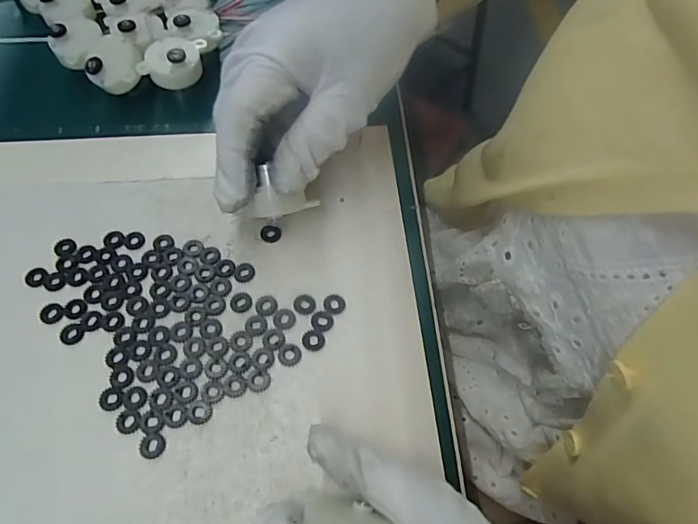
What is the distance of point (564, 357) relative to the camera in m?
0.236

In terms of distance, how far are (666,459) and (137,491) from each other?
0.210 metres

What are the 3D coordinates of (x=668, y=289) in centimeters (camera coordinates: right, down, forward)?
(11.8, 1.0, 18.1)

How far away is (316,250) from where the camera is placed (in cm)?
25.4

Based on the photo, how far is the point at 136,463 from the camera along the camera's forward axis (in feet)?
0.640

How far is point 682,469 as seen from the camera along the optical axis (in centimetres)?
18.4

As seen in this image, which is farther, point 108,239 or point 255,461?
point 108,239

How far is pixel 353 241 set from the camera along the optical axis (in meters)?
0.260

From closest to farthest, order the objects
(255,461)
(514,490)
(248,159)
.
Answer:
(255,461)
(248,159)
(514,490)

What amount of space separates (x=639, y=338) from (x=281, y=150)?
0.560ft

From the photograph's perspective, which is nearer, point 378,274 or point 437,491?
point 437,491

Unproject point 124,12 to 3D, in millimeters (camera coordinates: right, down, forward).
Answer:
(-143, -159, 307)

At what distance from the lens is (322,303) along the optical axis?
235 mm

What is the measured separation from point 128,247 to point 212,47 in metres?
0.145

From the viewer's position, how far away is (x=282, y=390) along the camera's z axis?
21.3cm

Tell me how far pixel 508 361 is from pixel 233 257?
189mm

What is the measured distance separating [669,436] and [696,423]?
0.012 metres

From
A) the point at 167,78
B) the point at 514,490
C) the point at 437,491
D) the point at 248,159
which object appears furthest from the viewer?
the point at 514,490

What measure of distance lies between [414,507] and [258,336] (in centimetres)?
10.1

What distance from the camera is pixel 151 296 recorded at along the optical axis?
234mm

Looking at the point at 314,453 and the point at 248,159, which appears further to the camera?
the point at 248,159

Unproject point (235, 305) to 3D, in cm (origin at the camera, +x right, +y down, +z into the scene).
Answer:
(-5.6, 2.1, 23.3)

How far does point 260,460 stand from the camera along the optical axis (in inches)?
7.78
